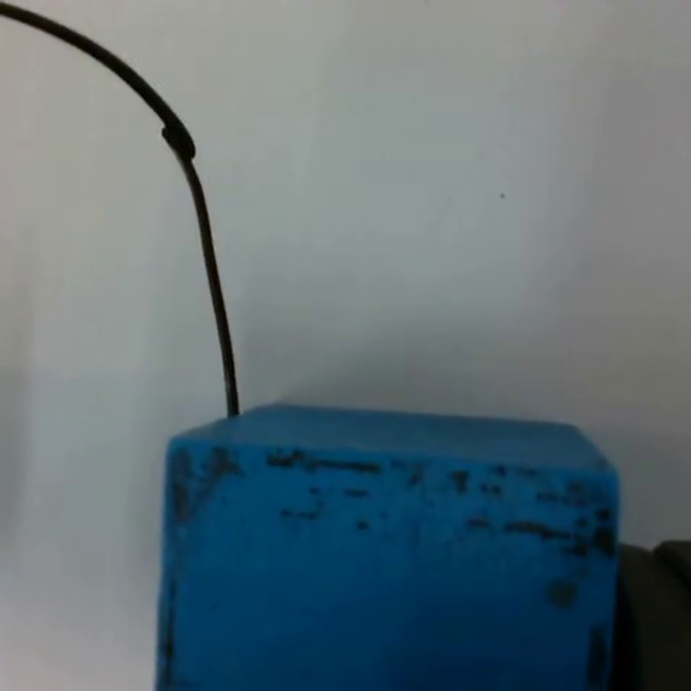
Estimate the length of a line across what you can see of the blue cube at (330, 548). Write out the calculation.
Physical size ≈ 5.0 cm
Edges: (164, 548), (616, 548)
Size in the image = 616 - 164 = 452 px
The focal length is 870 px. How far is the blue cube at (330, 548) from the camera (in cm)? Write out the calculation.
Distance = focal length · physical size / size in the image = 870 · 5.0 / 452 = 9.6 cm
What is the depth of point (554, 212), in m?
0.141
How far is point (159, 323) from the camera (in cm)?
15.3
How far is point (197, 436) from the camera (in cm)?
10.4
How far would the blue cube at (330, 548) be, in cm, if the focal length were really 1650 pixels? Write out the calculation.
Distance = focal length · physical size / size in the image = 1650 · 5.0 / 452 = 18.3 cm
